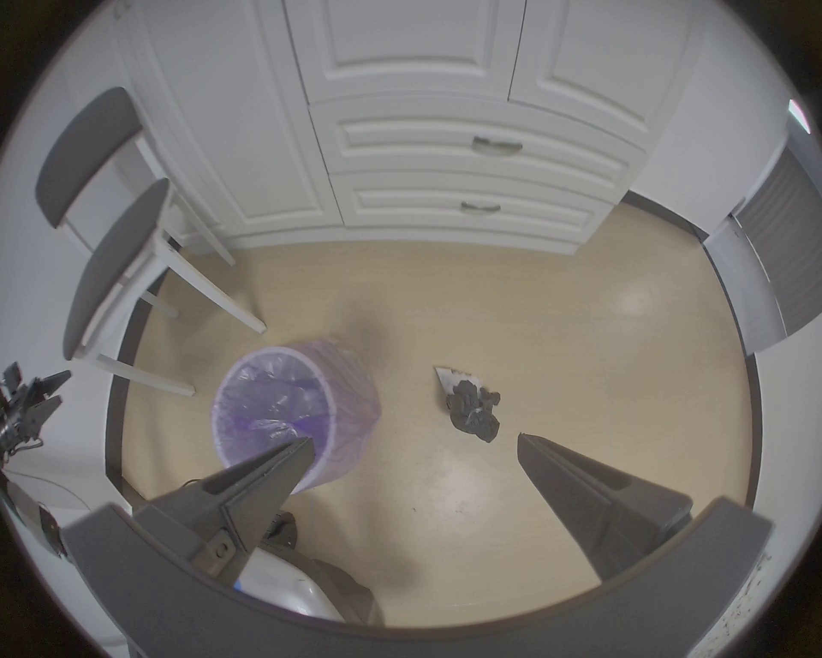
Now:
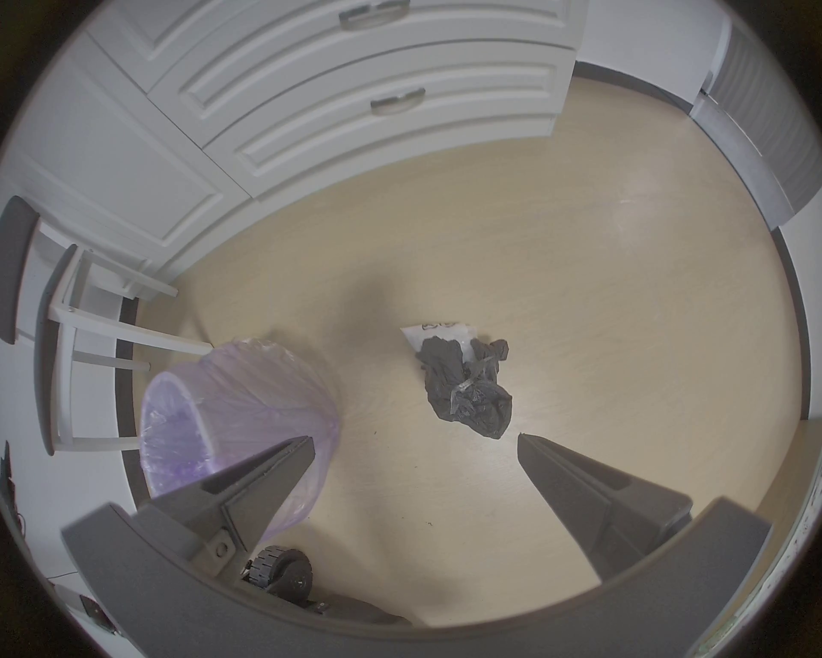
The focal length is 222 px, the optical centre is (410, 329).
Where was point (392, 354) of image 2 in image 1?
[422, 381]
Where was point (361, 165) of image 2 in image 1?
[432, 236]
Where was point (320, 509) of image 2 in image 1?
[332, 482]
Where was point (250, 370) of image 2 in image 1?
[342, 364]
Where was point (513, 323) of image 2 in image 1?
[505, 384]
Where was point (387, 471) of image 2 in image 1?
[395, 462]
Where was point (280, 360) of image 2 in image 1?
[354, 363]
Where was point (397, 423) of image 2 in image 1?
[413, 429]
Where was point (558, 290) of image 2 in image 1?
[540, 371]
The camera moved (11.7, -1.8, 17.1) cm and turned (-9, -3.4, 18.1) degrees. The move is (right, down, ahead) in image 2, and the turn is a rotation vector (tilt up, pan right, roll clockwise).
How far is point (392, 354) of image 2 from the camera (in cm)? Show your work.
Match in image 1: (422, 381)
Lens distortion: small
Corrected for the turn = (422, 381) rotated by (9, 3.4, -18.1) degrees = (445, 338)
Disparity in x = 445 - 392 = 53 px
Pixels from centre = 445 - 410 = 35 px
Depth = (focal length * move right - pixels from centre * move ahead) / disparity = (222 * 11.7 - 35 * 17.1) / 53 = (2597.4 - 598.5) / 53 = 1998.9 / 53 = 37.7 cm
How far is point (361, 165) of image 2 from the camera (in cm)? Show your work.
Match in image 1: (432, 236)
Lens distortion: too large to triangulate
Estimated depth ~ 46.0 cm
